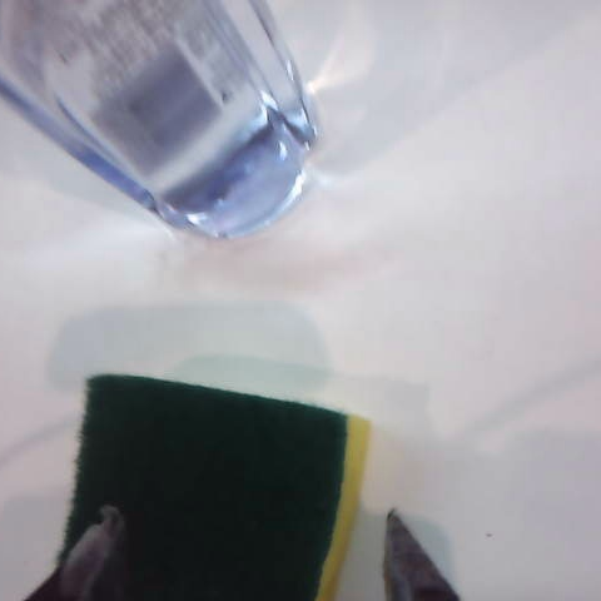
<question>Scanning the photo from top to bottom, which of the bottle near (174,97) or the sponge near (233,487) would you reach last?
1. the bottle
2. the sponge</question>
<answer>2</answer>
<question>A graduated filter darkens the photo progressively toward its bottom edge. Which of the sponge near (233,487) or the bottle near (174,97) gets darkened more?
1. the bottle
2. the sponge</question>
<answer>2</answer>
